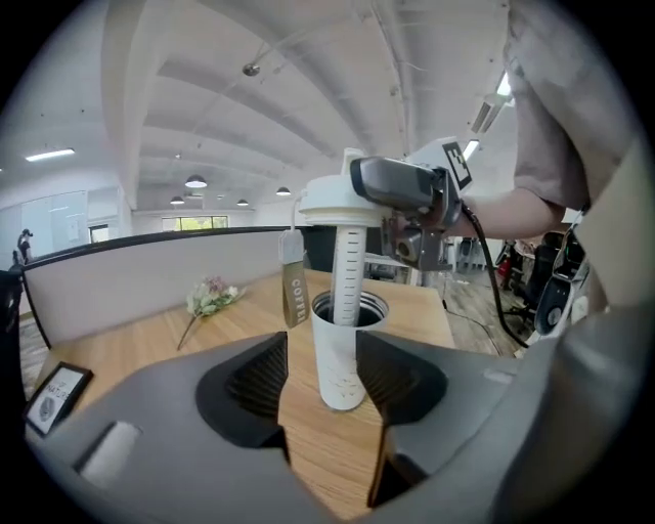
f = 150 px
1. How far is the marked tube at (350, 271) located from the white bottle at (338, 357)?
9.0 cm
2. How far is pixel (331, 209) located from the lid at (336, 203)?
0.7 cm
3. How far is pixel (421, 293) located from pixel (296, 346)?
52.7 cm
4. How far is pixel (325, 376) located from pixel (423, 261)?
17.6 cm
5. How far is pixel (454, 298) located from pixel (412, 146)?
431.0 cm
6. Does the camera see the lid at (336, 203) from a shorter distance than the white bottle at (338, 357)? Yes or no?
yes
